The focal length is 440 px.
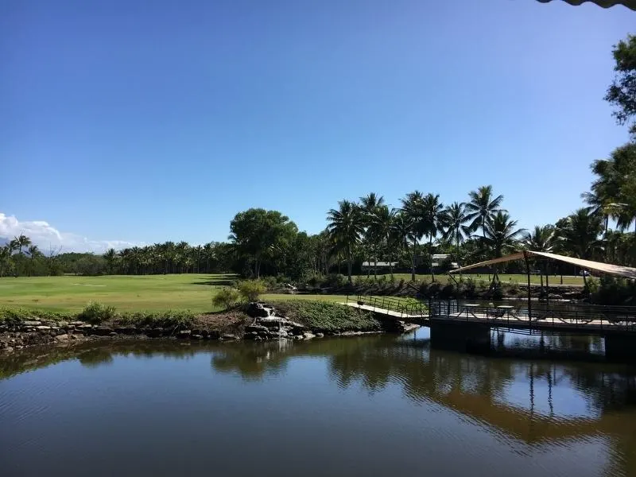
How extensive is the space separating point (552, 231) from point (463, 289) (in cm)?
1628

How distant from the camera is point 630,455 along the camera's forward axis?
12648 mm

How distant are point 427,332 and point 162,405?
2422 cm

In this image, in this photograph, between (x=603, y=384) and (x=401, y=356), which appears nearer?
(x=603, y=384)

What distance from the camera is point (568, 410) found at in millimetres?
16594

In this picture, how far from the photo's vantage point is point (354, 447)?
13.2 m

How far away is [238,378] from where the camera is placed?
21.3m

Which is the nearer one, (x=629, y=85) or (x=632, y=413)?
(x=632, y=413)

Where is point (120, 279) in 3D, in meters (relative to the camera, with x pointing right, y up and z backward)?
(-34.43, -7.13, -77.25)

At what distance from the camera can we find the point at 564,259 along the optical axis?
24.1 meters

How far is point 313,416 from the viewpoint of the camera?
15.8 m

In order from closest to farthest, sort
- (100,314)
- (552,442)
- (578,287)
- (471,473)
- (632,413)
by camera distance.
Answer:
(471,473) → (552,442) → (632,413) → (100,314) → (578,287)

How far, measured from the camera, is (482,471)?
11.6 m

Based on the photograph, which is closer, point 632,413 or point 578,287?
point 632,413

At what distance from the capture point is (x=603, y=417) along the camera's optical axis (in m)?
15.7

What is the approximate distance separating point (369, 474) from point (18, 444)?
10596 millimetres

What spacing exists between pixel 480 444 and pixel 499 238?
51315 mm

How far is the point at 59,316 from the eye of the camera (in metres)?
30.9

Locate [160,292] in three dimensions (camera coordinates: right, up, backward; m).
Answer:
(-18.25, -6.24, -51.53)

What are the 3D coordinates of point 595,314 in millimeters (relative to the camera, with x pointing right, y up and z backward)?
(15621, -4268, -24922)

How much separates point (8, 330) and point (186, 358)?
12542 mm

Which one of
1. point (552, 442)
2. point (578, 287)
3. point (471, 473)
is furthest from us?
point (578, 287)

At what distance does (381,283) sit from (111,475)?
5666cm
